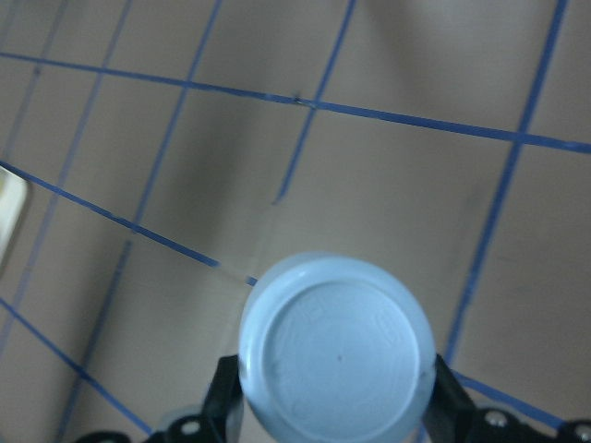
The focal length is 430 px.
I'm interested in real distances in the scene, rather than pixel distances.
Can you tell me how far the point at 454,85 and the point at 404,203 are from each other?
0.138 m

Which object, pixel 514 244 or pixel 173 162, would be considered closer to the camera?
pixel 514 244

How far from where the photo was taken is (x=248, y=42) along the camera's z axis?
2.061 ft

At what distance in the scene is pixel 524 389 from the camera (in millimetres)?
369

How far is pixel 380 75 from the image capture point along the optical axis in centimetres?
50.7

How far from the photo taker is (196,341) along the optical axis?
55.9 centimetres

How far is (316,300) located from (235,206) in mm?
462

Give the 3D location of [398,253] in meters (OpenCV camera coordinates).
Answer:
(0.106, 0.033, 0.451)

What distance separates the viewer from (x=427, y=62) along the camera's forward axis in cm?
48.2

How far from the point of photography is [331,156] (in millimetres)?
518

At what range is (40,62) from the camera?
93.9 cm

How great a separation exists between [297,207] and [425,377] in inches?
16.02

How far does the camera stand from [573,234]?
375 millimetres

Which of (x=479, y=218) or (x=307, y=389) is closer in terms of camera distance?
(x=307, y=389)

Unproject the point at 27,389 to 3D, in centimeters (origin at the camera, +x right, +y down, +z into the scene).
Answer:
(-45.3, 28.1, 71.5)

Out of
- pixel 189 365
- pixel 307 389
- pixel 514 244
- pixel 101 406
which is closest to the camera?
pixel 307 389

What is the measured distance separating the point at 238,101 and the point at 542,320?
46.2cm
